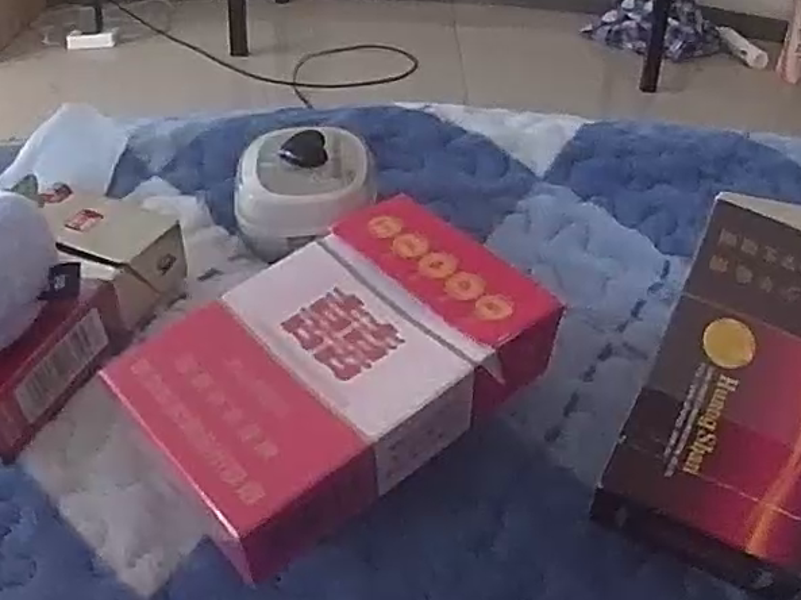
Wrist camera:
width of the red cigarette carton near column 338, row 369? Tell me briefly.
roughly 5.4 centimeters

Camera-to-red cigarette carton near column 338, row 369 range? Tell me briefly.
That's 16.4 centimeters.

